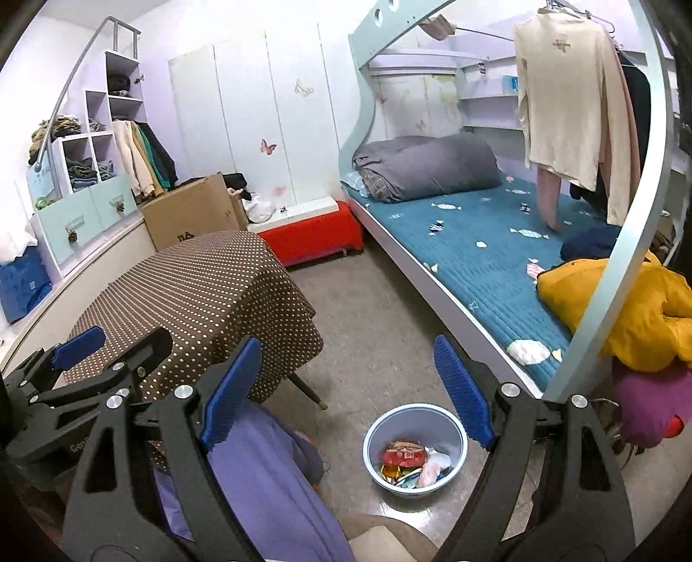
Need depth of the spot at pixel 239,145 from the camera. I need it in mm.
Roughly 1689 millimetres from the viewpoint.
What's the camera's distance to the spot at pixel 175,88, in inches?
It's roughly 53 inches from the lens.
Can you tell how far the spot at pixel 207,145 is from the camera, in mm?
That's 1621 millimetres.
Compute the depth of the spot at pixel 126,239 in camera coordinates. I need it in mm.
I'd estimate 965 millimetres.
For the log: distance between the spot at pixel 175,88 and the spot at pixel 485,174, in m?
2.26 metres
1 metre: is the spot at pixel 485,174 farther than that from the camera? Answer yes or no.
yes
